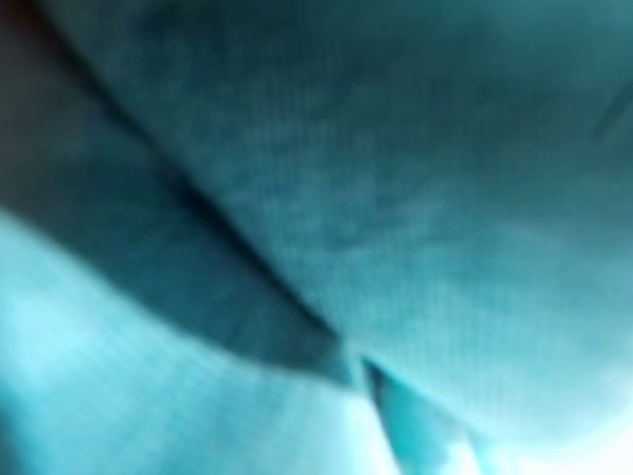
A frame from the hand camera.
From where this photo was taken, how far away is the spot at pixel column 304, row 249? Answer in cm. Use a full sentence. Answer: The z-distance from the camera to the spot at pixel column 304, row 249 is 8.1cm.
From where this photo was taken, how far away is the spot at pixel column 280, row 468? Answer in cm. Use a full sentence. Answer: The z-distance from the camera to the spot at pixel column 280, row 468 is 7.0cm.
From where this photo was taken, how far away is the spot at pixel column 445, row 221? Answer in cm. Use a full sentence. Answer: The z-distance from the camera to the spot at pixel column 445, row 221 is 7.2cm.
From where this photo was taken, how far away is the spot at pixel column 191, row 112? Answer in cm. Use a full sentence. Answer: The z-distance from the camera to the spot at pixel column 191, row 112 is 7.8cm.
